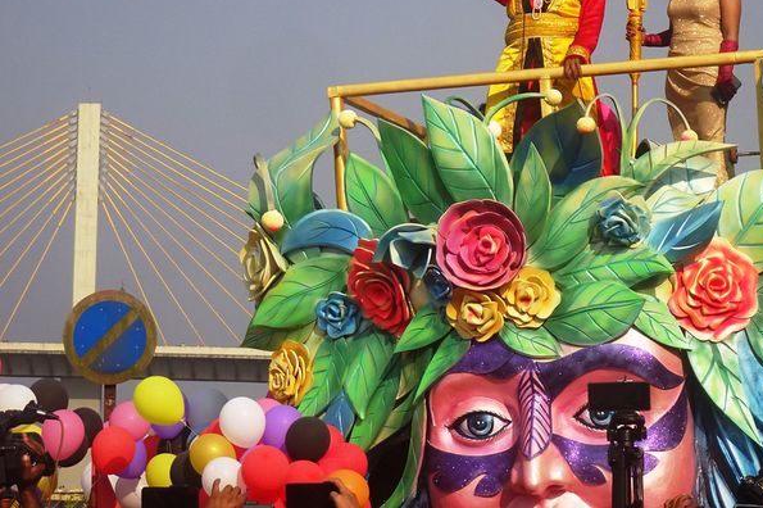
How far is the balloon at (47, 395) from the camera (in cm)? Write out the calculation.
Edge pixels: (31, 390), (67, 390)
Physical span ≈ 23.4 cm
Apparent span = 67 - 31 = 36 px
Focal length ≈ 1610 px
Distance = focal length × physical span / apparent span = 1610 × 23.4 / 36 = 1046.5 cm
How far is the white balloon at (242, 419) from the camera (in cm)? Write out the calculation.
Edge pixels: (242, 396), (242, 449)
Physical span ≈ 29.5 cm
Apparent span = 449 - 396 = 53 px
Distance = focal length × physical span / apparent span = 1610 × 29.5 / 53 = 896.1 cm
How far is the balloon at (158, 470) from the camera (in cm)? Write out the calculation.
Edge pixels: (160, 453), (160, 487)
Physical span ≈ 20.1 cm
Apparent span = 487 - 453 = 34 px
Distance = focal length × physical span / apparent span = 1610 × 20.1 / 34 = 951.8 cm
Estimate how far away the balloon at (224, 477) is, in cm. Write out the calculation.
Edge pixels: (201, 475), (240, 475)
Physical span ≈ 21.2 cm
Apparent span = 240 - 201 = 39 px
Distance = focal length × physical span / apparent span = 1610 × 21.2 / 39 = 875.2 cm
